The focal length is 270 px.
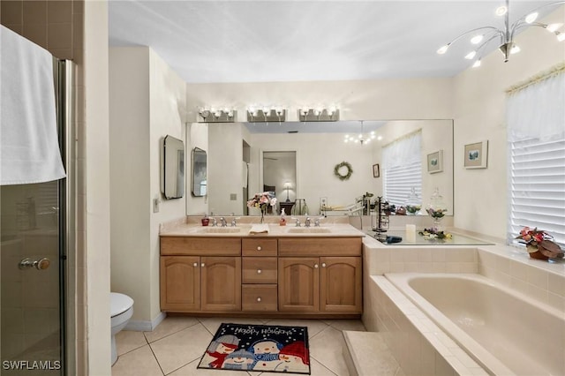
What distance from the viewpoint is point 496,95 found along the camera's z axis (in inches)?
91.2

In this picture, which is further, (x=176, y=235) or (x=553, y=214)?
(x=176, y=235)

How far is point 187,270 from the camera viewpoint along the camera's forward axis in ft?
8.31

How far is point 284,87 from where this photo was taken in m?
3.04

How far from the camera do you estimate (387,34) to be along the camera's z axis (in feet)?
7.02

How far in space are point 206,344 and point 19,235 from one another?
5.18 ft

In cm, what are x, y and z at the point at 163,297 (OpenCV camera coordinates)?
(-112, 102, 253)

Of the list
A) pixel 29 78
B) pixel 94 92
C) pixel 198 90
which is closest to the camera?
pixel 29 78

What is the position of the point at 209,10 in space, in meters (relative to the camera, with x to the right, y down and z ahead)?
(-0.50, -1.22, 1.84)

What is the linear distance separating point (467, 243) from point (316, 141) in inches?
69.2

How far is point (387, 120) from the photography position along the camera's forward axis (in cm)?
303

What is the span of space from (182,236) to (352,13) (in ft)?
7.54

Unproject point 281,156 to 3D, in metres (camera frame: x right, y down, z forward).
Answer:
(-0.02, -0.36, 3.13)

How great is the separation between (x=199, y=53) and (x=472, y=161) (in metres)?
2.77

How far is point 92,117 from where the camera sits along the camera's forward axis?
117 centimetres

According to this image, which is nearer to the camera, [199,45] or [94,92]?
[94,92]

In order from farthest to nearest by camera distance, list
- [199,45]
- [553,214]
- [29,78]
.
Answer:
[199,45]
[553,214]
[29,78]

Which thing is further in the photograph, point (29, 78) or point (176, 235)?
point (176, 235)

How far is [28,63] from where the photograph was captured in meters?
0.96

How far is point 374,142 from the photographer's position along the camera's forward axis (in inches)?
122

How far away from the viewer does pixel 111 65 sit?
235 cm

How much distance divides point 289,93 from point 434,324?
8.30ft

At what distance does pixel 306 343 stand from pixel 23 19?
257cm
